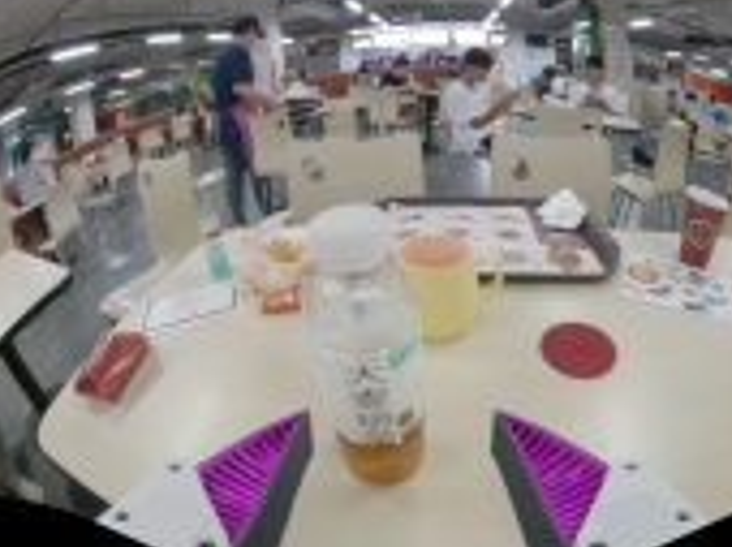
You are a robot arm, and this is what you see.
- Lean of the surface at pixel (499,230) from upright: 87 degrees
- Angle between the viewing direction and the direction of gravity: 61 degrees
